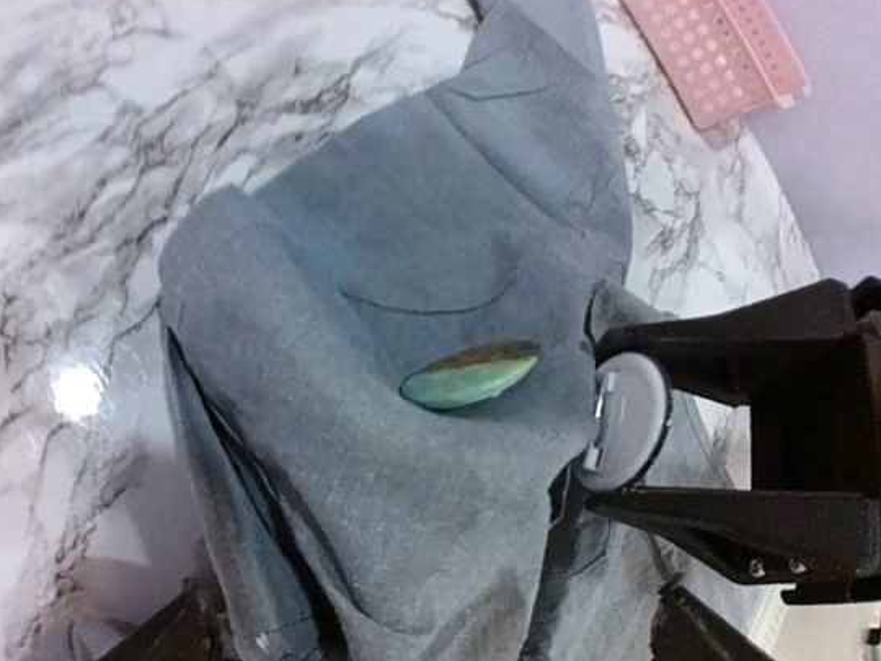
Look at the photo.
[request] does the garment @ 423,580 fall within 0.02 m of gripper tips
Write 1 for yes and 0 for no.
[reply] 0
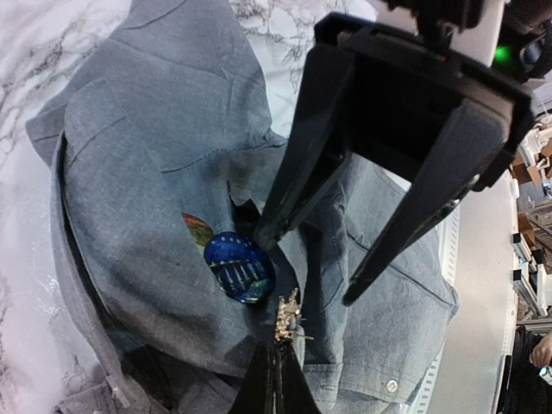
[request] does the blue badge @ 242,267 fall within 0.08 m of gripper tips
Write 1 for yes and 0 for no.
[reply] 1
